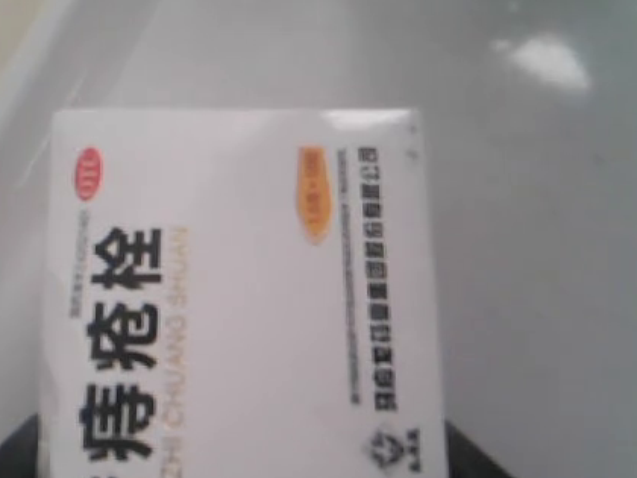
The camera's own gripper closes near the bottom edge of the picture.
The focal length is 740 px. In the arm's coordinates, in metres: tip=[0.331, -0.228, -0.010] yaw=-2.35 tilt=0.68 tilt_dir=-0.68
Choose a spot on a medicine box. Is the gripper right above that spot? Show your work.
Medicine box: pixel (244, 399)
Where the gripper would land: (251, 472)
Gap right in the image ≈ 0.001 m
Gap up in the image ≈ 0.008 m
Image right, in the arm's axes = (cos(yaw), sin(yaw)) = (cos(-2.35), sin(-2.35)) = (-0.703, -0.711)
Image up, in the arm's axes = (-sin(yaw), cos(yaw)) = (0.711, -0.703)
Move = gap right * image right + gap up * image up = 0.001 * (-0.703, -0.711) + 0.008 * (0.711, -0.703) = (0.005, -0.006) m
Goal = tip + move = (0.331, -0.228) + (0.005, -0.006) = (0.336, -0.234) m
Length of the move = sqrt(0.005^2 + (-0.006)^2) = 0.008 m
Lined up (within 0.02 m)? 0.008 < 0.02, so yes
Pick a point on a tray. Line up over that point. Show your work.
Tray: pixel (578, 246)
Where the gripper would land: (251, 472)
Gap right in the image ≈ 0.061 m
Gap up in the image ≈ 0.042 m
Image right, in the arm's axes = (cos(yaw), sin(yaw)) = (cos(-2.35), sin(-2.35)) = (-0.703, -0.711)
Image up, in the arm's axes = (-sin(yaw), cos(yaw)) = (0.711, -0.703)
Move = gap right * image right + gap up * image up = 0.061 * (-0.703, -0.711) + 0.042 * (0.711, -0.703) = (-0.013, -0.073) m
Goal = tip + move = (0.331, -0.228) + (-0.013, -0.073) = (0.318, -0.301) m
Length of the move = sqrt((-0.013)^2 + (-0.073)^2) = 0.074 m
Lined up already (within 0.02 m)? 0.074 >= 0.02, so no
